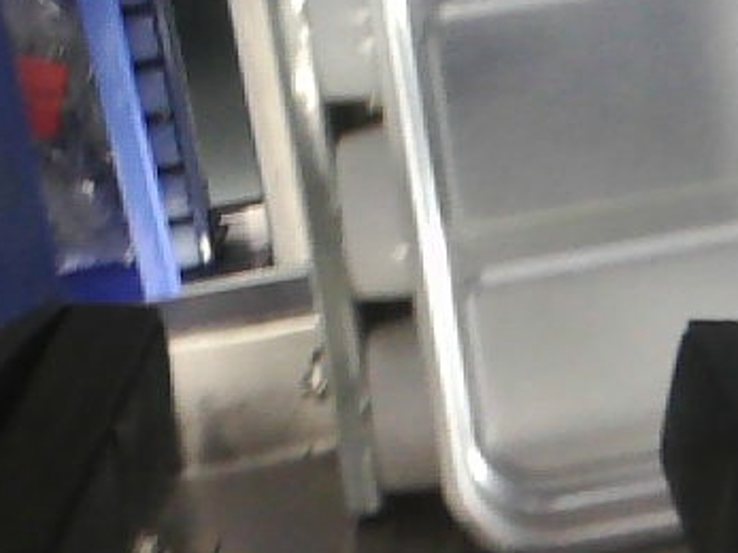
Is the spot at pixel x=347, y=486 out past 8 centimetres from the camera?
Answer: Yes
Work out how far the spot at pixel x=328, y=149 is from the camera's viewpoint. [centimetres] A rough figure will do. Don't use digits.
Answer: Seventeen centimetres
Can you tell how far the spot at pixel x=592, y=530 is from the camera? [centimetres] A rough figure will do. Don't use digits.
Answer: Eighteen centimetres
